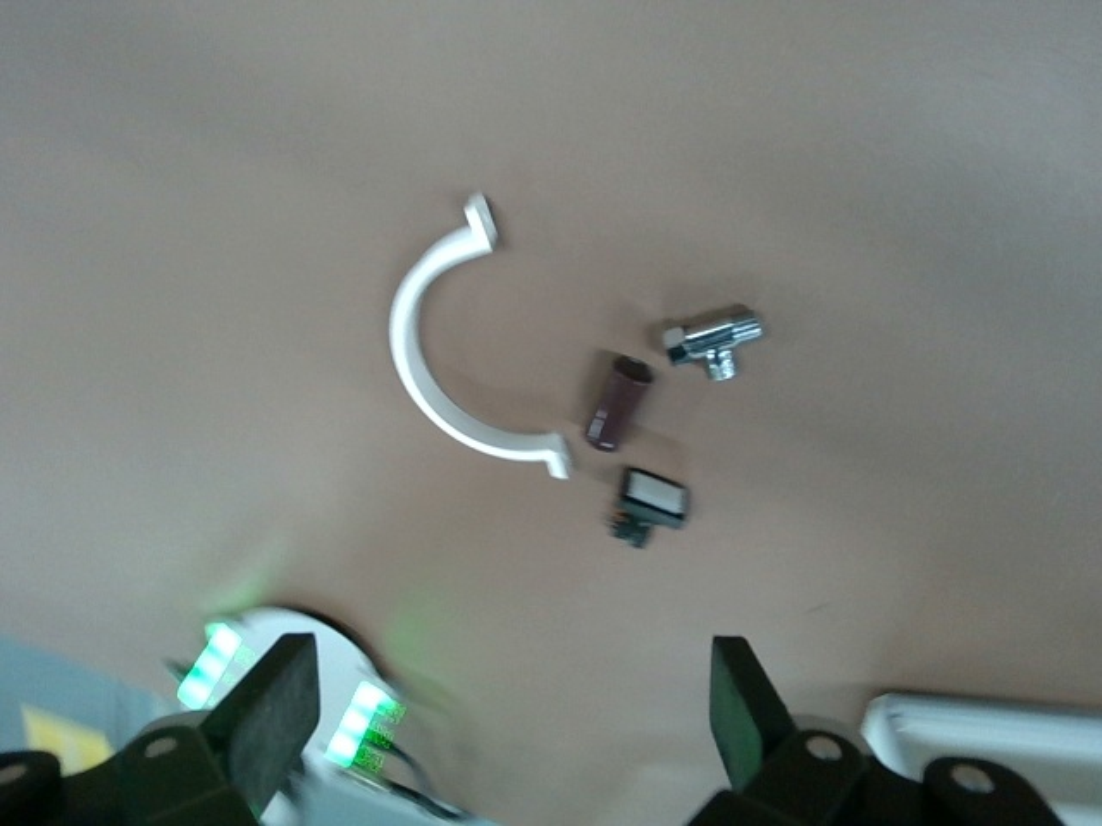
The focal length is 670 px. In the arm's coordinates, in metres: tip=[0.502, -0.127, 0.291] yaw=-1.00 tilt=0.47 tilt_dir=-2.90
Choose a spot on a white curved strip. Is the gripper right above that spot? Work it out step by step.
White curved strip: pixel (472, 241)
Going straight down, the gripper lands at: (612, 279)
Offset right in the picture ≈ -0.084 m
Offset up in the picture ≈ 0.027 m
Picture right, in the arm's axes = (cos(yaw), sin(yaw)) = (cos(-1.00), sin(-1.00)) = (0.540, -0.841)
Picture up, in the arm's axes = (-sin(yaw), cos(yaw)) = (0.841, 0.540)
Move = offset right × picture right + offset up × picture up = -0.084 × (0.540, -0.841) + 0.027 × (0.841, 0.540) = (-0.023, 0.085) m
New position = tip + move = (0.502, -0.127) + (-0.023, 0.085) = (0.479, -0.042) m
Distance to move = √((-0.023)² + 0.085²) = 0.088 m
Lined up (within 0.02 m)? 0.088 ≥ 0.02, so no
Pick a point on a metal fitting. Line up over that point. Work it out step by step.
Metal fitting: pixel (710, 339)
Going straight down, the gripper lands at: (612, 279)
Offset right in the picture ≈ 0.063 m
Offset up in the picture ≈ -0.032 m
Picture right, in the arm's axes = (cos(yaw), sin(yaw)) = (cos(-1.00), sin(-1.00)) = (0.540, -0.841)
Picture up, in the arm's axes = (-sin(yaw), cos(yaw)) = (0.841, 0.540)
Move = offset right × picture right + offset up × picture up = 0.063 × (0.540, -0.841) + (-0.032) × (0.841, 0.540) = (0.007, -0.070) m
New position = tip + move = (0.502, -0.127) + (0.007, -0.070) = (0.509, -0.197) m
Distance to move = √(0.007² + (-0.070)²) = 0.070 m
Lined up already (within 0.02 m)? 0.070 ≥ 0.02, so no
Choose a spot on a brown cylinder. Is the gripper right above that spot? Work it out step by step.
Brown cylinder: pixel (629, 379)
Going straight down, the gripper lands at: (612, 279)
Offset right in the picture ≈ 0.013 m
Offset up in the picture ≈ -0.059 m
Picture right, in the arm's axes = (cos(yaw), sin(yaw)) = (cos(-1.00), sin(-1.00)) = (0.540, -0.841)
Picture up, in the arm's axes = (-sin(yaw), cos(yaw)) = (0.841, 0.540)
Move = offset right × picture right + offset up × picture up = 0.013 × (0.540, -0.841) + (-0.059) × (0.841, 0.540) = (-0.043, -0.043) m
New position = tip + move = (0.502, -0.127) + (-0.043, -0.043) = (0.459, -0.170) m
Distance to move = √((-0.043)² + (-0.043)²) = 0.061 m
Lined up (within 0.02 m)? 0.061 ≥ 0.02, so no
